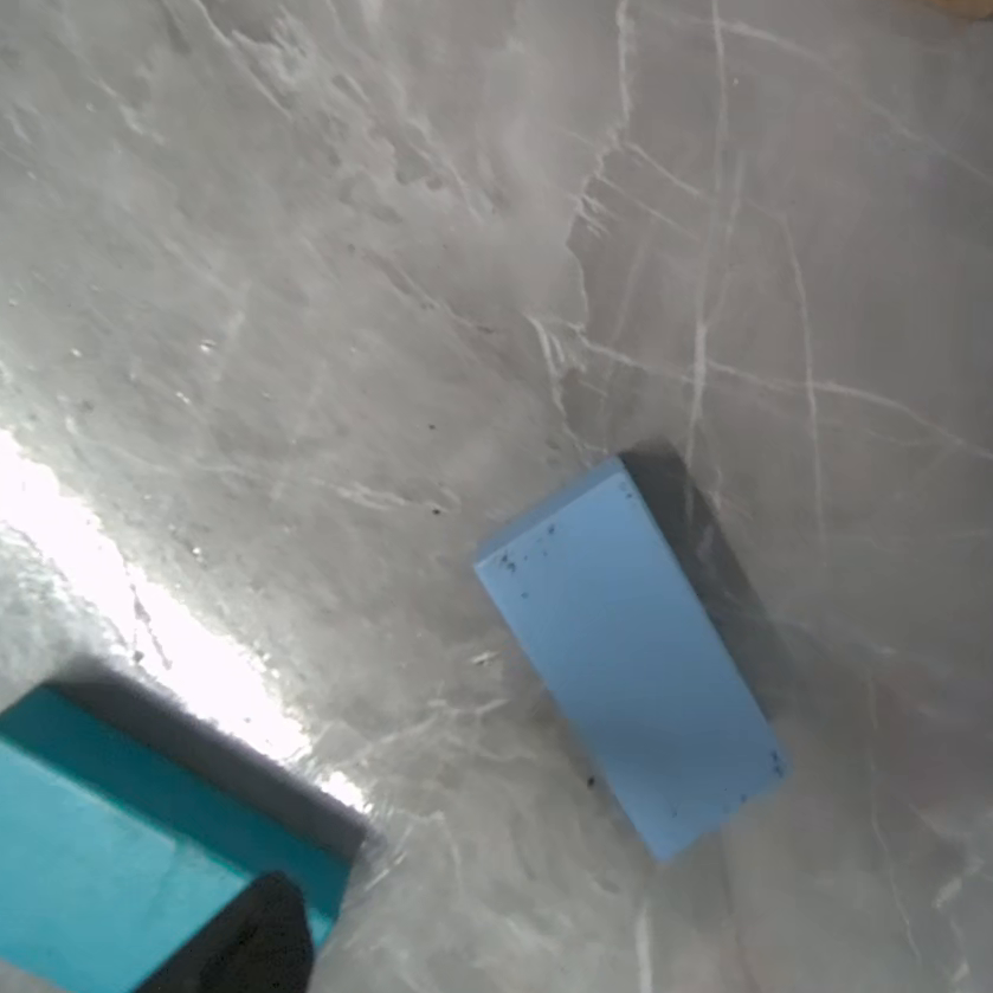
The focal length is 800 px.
how long the light blue block at column 594, row 597 is? -> Best guess, 6.3 cm.
I need the width of the light blue block at column 594, row 597. -> 2.9 cm
distance from camera to the light blue block at column 594, row 597? -> That's 13.1 cm.
